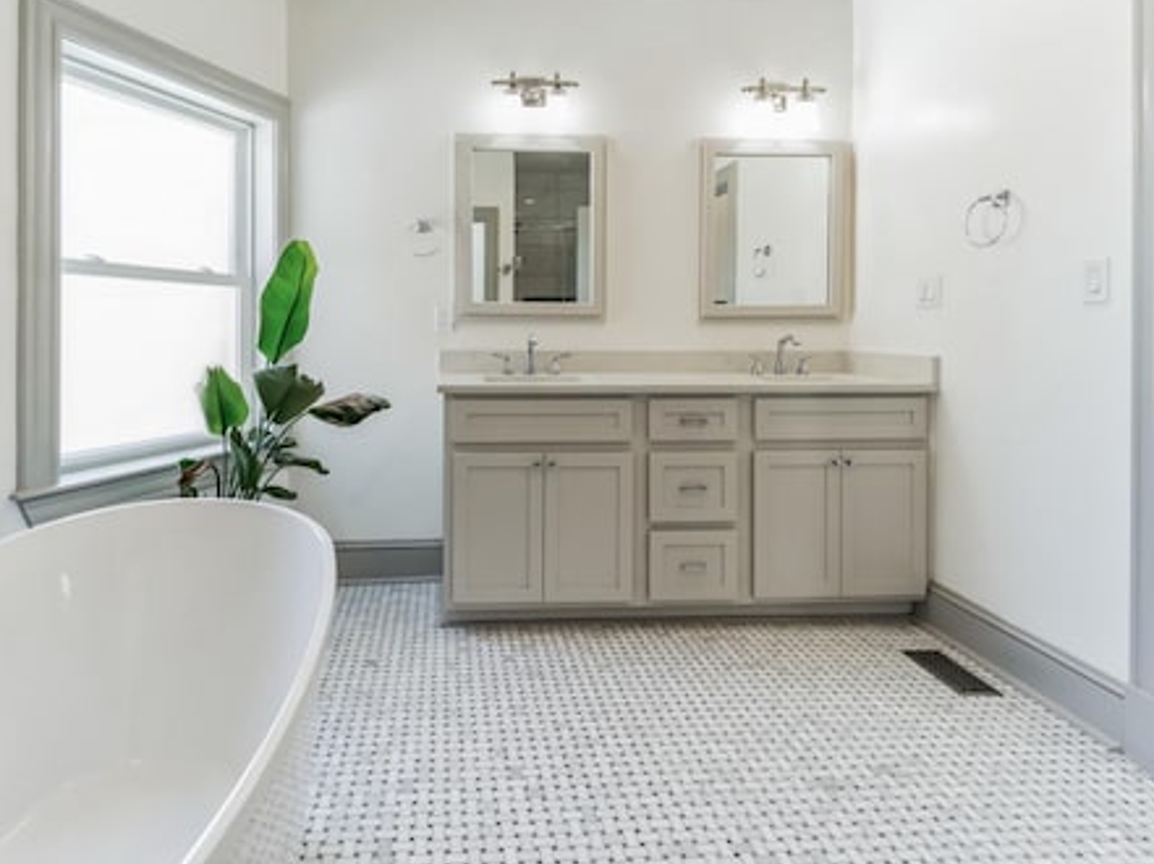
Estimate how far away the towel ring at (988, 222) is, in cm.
235.3
